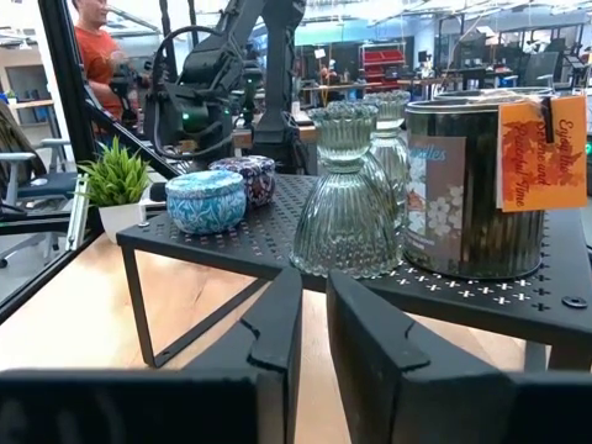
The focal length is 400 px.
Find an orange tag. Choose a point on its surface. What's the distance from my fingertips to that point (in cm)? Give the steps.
Where the fingertips would meet: pixel (319, 291), depth ≈ 10.9 cm
Orange tag: pixel (543, 170), depth ≈ 18.2 cm
Forward = object depth − fingertip depth = 18.2 − 10.9 = 7.3 cm
Right of the fingertips ≈ 11.0 cm
Down from the fingertips ≈ -4.3 cm
Straight-line distance = √(forward² + right² + down²) = √(7.3² + 11.0² + (-4.3)²) = 13.9 cm
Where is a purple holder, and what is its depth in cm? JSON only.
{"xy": [254, 167], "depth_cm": 34.0}
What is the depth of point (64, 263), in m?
0.622
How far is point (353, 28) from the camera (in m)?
3.451
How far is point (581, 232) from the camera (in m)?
0.271
